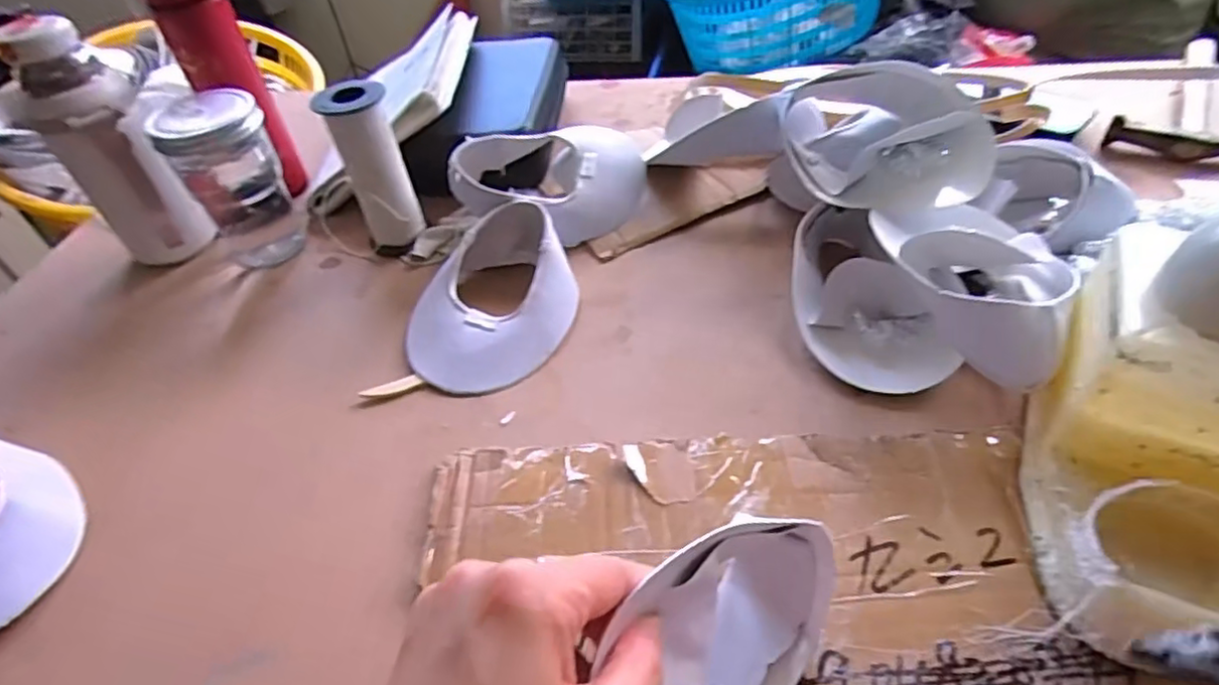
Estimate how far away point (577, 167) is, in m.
0.565
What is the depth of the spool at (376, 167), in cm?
58.4
